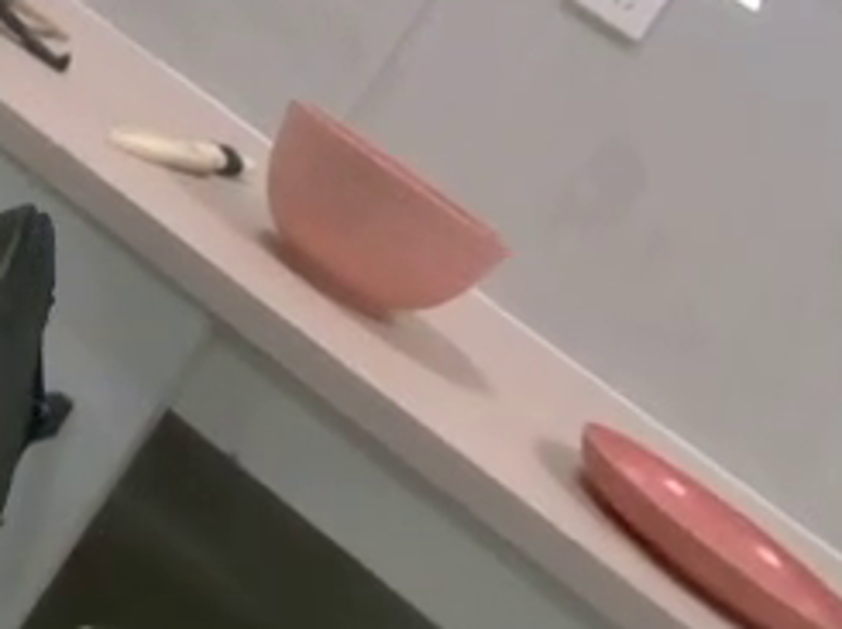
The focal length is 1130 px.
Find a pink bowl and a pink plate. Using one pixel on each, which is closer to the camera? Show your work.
Pink bowl: pixel (383, 242), depth: about 56.6 cm
Pink plate: pixel (682, 520), depth: about 50.7 cm
Comparison: 50.7 < 56.6
Answer: pink plate
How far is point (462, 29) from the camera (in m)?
1.081
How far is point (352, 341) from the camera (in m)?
0.520
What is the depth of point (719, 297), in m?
1.010
